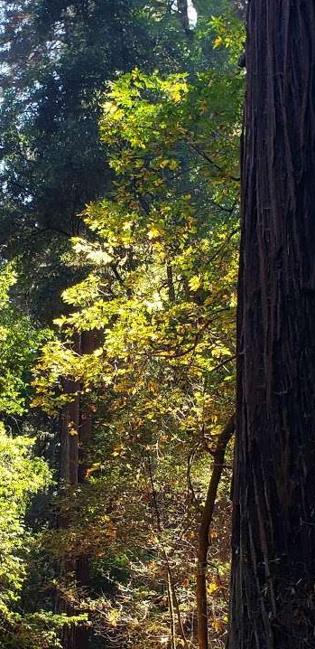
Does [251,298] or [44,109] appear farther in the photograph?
[44,109]

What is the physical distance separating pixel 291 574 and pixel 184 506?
26.3 ft

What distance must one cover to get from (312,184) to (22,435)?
2115 cm

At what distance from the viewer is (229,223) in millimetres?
16584

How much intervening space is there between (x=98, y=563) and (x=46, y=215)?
9.26 meters

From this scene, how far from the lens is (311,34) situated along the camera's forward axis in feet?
38.6

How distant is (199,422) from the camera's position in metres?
16.1

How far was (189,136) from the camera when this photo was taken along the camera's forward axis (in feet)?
53.2

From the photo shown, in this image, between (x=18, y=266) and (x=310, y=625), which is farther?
(x=18, y=266)

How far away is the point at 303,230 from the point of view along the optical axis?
11.2m

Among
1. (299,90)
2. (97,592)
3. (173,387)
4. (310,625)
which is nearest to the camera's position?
(310,625)

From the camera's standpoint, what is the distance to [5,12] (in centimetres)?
3529

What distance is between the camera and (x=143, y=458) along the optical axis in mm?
17959

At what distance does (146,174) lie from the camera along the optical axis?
54.5ft

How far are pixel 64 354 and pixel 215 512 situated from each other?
3.65 m

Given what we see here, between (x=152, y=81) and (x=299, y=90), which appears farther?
(x=152, y=81)

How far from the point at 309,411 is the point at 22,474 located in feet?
49.6

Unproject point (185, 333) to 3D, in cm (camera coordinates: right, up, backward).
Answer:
(40, -15, -1540)

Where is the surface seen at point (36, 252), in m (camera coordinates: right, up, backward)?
(-3.26, 1.90, -29.53)

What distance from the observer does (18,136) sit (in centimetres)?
2962

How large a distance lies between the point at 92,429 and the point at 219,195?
517 inches

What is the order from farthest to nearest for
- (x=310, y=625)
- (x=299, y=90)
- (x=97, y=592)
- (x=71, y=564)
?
(x=97, y=592), (x=71, y=564), (x=299, y=90), (x=310, y=625)

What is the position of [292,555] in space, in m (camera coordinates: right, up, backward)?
(1.31, -2.22, -10.24)
